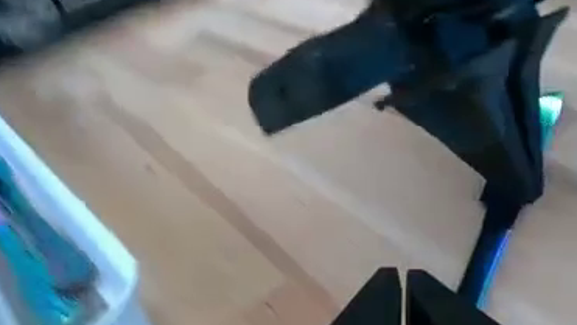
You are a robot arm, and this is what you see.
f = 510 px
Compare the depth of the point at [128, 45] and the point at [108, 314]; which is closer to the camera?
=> Pretty sure it's the point at [108, 314].
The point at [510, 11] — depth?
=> 7.8 in or so.
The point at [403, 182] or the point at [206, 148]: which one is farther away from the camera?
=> Looks like the point at [206, 148].
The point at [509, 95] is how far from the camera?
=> That's 8.0 in.
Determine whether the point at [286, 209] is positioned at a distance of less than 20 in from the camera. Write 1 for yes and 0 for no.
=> 1
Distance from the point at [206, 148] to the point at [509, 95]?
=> About 7.4 in apart.
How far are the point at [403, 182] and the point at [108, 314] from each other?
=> approx 5.9 in
